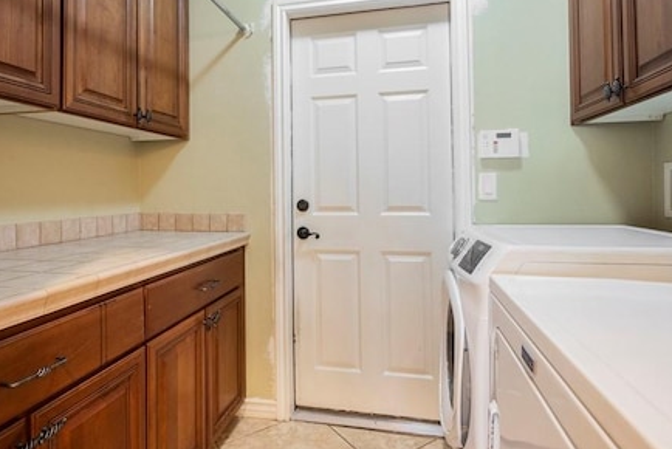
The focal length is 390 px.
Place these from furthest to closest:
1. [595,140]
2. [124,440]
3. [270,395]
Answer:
[270,395] → [595,140] → [124,440]

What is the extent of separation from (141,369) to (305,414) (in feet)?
3.52

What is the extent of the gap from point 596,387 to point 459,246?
108 cm

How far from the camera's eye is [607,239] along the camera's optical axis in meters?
1.34

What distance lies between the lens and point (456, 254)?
1.57 m

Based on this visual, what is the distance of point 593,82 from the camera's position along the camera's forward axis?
1514 mm

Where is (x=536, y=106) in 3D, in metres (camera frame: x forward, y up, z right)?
(1.74, 0.53, 0.88)

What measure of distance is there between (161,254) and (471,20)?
1625mm

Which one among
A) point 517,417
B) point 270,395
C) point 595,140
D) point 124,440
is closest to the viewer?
point 517,417

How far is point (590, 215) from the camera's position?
1761 mm

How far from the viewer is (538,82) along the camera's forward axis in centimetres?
173

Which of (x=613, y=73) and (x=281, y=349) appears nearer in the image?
(x=613, y=73)

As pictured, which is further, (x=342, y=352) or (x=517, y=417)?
(x=342, y=352)

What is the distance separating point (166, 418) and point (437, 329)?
1.20 metres

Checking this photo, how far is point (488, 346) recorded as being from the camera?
111 cm

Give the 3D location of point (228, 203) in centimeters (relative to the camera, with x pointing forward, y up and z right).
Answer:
(200, 11, -56)

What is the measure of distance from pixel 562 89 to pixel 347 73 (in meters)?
0.96

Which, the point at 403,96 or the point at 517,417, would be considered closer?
the point at 517,417

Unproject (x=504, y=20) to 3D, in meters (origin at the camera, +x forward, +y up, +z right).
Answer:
(1.72, 0.91, 0.75)

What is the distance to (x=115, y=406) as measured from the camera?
1.12 meters

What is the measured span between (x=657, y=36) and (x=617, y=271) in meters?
0.69

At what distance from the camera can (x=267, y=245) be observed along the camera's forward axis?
1.98 m

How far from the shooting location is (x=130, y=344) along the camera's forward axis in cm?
117
